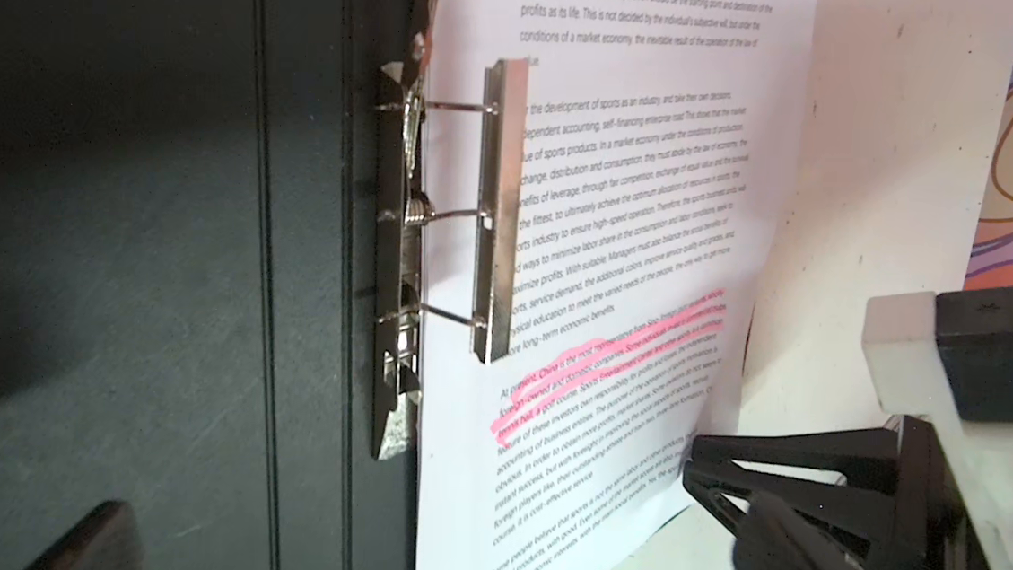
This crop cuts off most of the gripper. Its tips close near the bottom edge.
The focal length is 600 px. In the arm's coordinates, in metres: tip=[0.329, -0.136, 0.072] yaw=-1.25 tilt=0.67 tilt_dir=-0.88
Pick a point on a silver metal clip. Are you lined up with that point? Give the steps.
Silver metal clip: pixel (407, 214)
Where the gripper would land if it went straight down: (269, 383)
Offset right in the image ≈ 0.035 m
Offset up in the image ≈ 0.035 m
Image right, in the arm's axes = (cos(yaw), sin(yaw)) = (cos(-1.25), sin(-1.25)) = (0.315, -0.949)
Image up, in the arm's axes = (-sin(yaw), cos(yaw)) = (0.949, 0.315)
Move = offset right * image right + offset up * image up = 0.035 * (0.315, -0.949) + 0.035 * (0.949, 0.315) = (0.044, -0.022) m
Target = tip + move = (0.329, -0.136) + (0.044, -0.022) = (0.373, -0.158) m
Distance to move = sqrt(0.044^2 + (-0.022)^2) = 0.049 m
Lined up (within 0.02 m)? 0.049 >= 0.02, so no
